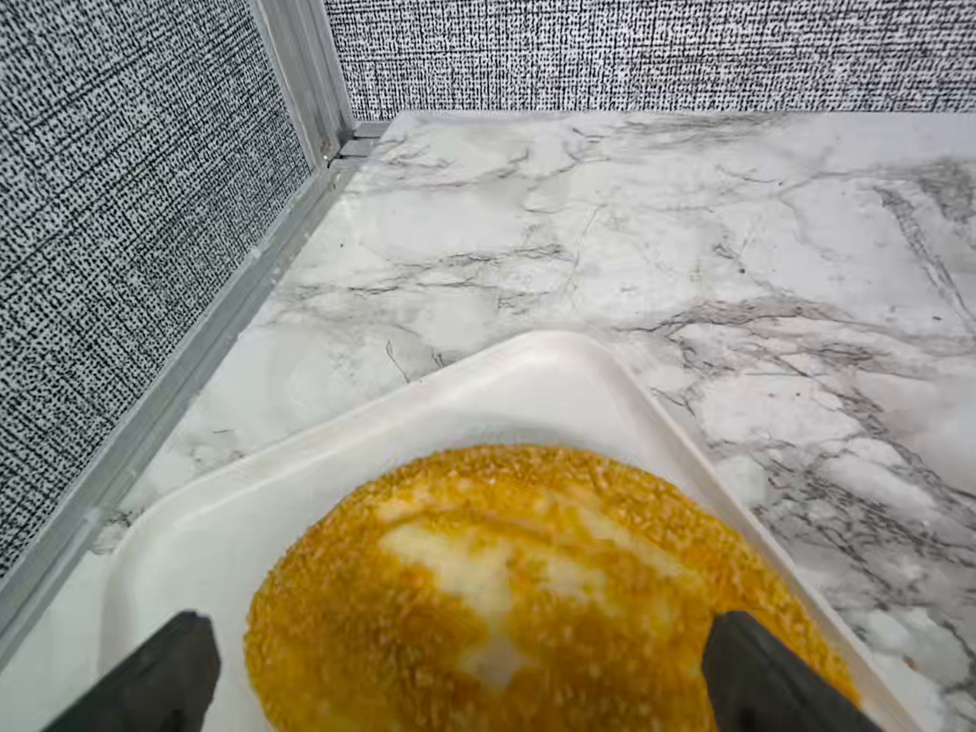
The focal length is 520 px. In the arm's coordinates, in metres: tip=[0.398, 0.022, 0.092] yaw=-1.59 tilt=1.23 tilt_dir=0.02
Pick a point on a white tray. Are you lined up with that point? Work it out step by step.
White tray: pixel (544, 390)
Where the gripper would land, going straight down: (469, 688)
Error right in the image ~ 0.033 m
Error up in the image ~ 0.115 m
Image right, in the arm's axes = (cos(yaw), sin(yaw)) = (cos(-1.59), sin(-1.59)) = (-0.019, -1.000)
Image up, in the arm's axes = (-sin(yaw), cos(yaw)) = (1.000, -0.019)
Move = error right * image right + error up * image up = 0.033 * (-0.019, -1.000) + 0.115 * (1.000, -0.019) = (0.114, -0.035) m
New position = tip + move = (0.398, 0.022) + (0.114, -0.035) = (0.512, -0.013) m
Distance to move = sqrt(0.114**2 + (-0.035)**2) = 0.119 m
Lined up (within 0.02 m)? 0.119 >= 0.02, so no
